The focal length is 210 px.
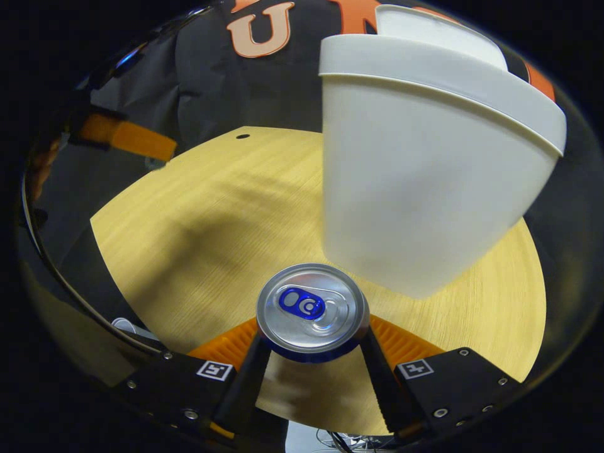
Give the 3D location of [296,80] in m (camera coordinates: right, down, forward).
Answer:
(-0.026, -0.527, 0.481)

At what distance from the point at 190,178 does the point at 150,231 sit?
8.66 inches

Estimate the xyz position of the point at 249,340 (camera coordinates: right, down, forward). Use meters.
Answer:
(-0.033, 0.079, 0.102)

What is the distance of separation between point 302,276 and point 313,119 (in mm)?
654

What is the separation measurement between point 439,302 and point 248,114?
3.058 ft

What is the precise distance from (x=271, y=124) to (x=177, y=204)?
1.654 feet

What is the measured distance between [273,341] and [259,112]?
83.8 cm

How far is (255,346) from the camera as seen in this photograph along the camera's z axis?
96mm

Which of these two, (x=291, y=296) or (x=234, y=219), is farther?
(x=234, y=219)

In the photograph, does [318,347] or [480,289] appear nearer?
[318,347]

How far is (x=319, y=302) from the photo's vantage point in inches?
4.15

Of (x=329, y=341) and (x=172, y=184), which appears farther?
(x=172, y=184)

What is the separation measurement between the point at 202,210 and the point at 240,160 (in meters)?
0.22

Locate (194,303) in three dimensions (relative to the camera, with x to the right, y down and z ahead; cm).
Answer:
(-18.1, 14.2, 27.7)

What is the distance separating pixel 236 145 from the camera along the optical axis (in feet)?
2.08

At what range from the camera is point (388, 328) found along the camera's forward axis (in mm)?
108

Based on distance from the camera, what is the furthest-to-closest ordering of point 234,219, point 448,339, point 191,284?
point 234,219 > point 191,284 > point 448,339

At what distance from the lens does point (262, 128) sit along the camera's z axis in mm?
737

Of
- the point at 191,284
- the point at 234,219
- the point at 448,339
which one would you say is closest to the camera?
the point at 448,339

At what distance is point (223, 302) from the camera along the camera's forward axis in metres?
0.28

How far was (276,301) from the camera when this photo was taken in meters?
0.11

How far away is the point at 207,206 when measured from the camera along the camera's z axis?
0.43 metres

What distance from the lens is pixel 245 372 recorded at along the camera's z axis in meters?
0.07
